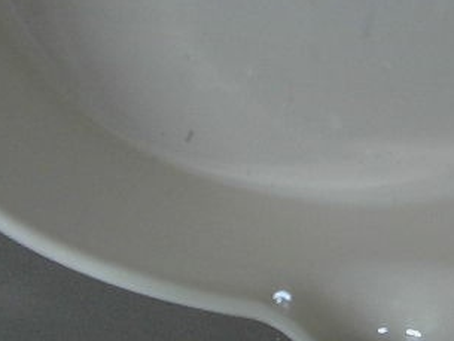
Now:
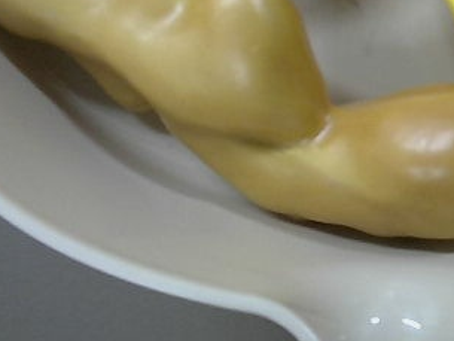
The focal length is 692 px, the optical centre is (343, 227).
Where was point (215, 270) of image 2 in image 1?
moved
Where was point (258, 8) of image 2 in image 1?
out of view
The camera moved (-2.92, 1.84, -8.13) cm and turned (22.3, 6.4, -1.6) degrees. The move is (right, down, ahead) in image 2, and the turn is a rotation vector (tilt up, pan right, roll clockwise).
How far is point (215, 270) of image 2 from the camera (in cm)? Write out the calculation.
Match in image 1: it moved, so can't triangulate
Depth by eye ~ 13.0 cm
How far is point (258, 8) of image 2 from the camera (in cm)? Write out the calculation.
Match in image 1: out of view, so can't triangulate
Depth by eye ~ 13.3 cm
